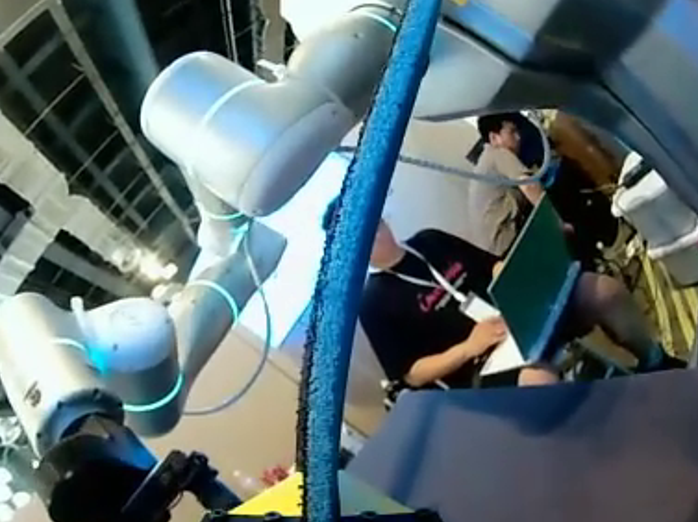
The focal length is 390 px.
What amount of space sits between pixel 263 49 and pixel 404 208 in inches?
167.61

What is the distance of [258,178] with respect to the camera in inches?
13.42

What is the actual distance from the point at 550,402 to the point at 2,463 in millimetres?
7440

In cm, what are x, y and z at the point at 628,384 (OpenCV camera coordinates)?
(27.5, 10.5, 29.6)

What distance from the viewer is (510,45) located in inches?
14.06

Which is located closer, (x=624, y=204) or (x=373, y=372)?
(x=624, y=204)

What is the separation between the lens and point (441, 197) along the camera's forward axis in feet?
7.939

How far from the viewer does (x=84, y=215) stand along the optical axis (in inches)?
158.86

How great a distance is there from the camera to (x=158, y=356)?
37.7 centimetres

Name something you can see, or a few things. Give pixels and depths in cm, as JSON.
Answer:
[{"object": "insole", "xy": [336, 317], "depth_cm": 7.6}]

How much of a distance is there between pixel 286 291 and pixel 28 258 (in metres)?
3.735

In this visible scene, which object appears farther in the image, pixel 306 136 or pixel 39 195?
pixel 39 195

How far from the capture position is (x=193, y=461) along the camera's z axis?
23.1 centimetres

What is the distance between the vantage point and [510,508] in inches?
12.40

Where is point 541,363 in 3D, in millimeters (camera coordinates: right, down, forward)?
(485, 238, 870)

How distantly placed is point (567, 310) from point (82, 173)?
536.6 cm

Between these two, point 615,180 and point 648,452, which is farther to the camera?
point 615,180

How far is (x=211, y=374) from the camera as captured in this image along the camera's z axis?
2214 millimetres
